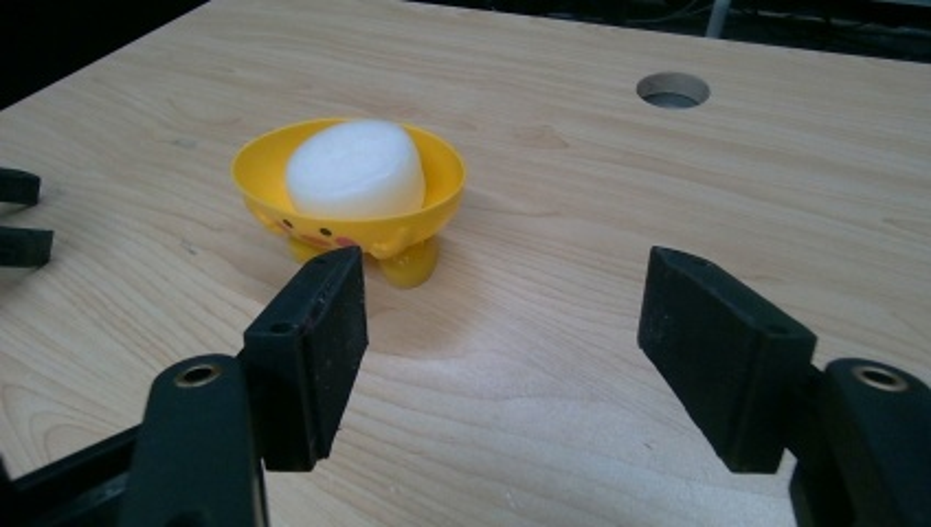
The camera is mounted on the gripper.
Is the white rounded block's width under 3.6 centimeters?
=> No
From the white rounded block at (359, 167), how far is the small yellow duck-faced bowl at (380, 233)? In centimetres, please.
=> 3 centimeters
